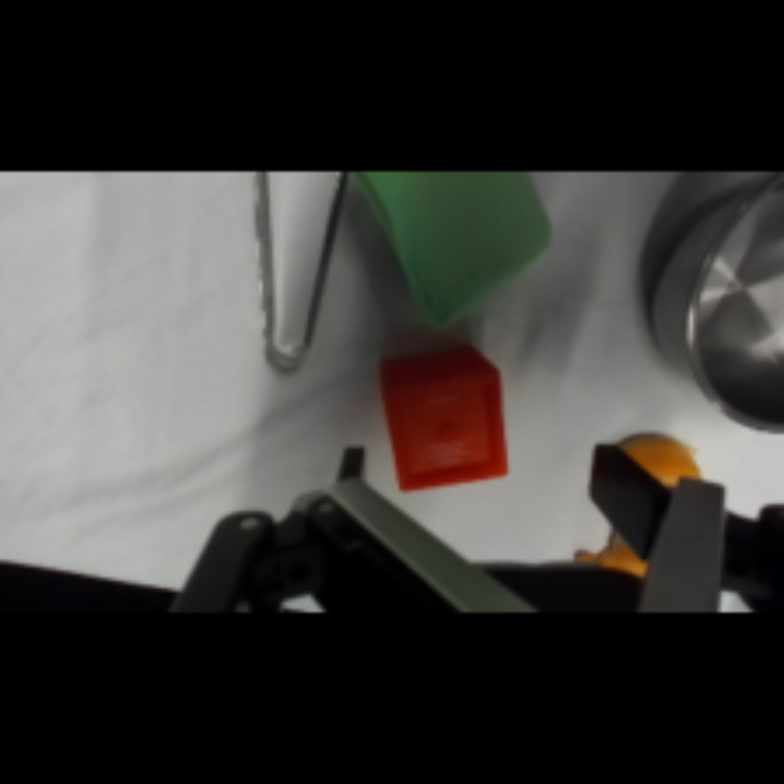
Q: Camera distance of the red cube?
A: 0.204 m
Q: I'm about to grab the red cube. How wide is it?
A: 0.052 m
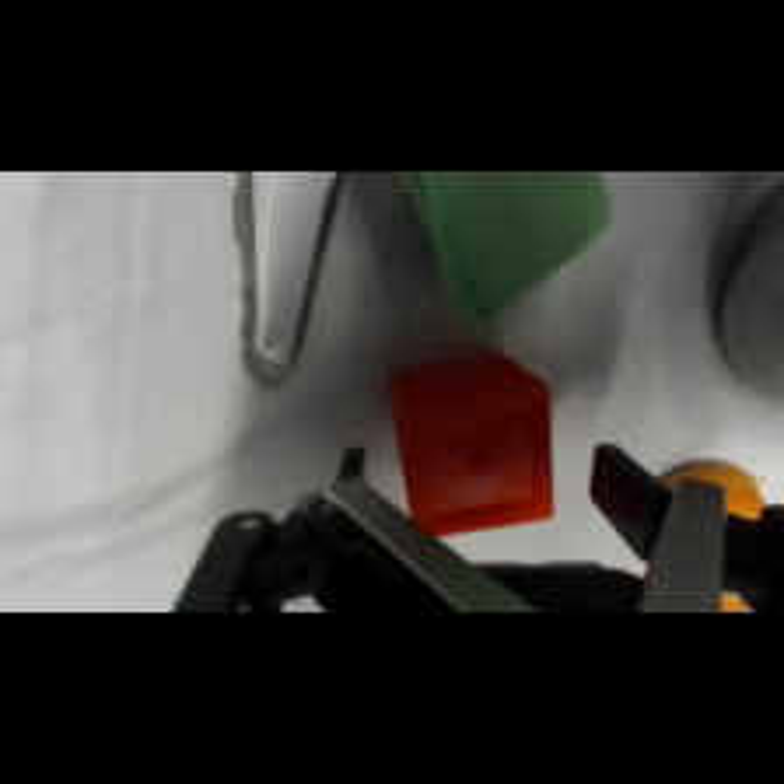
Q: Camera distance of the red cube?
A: 0.156 m
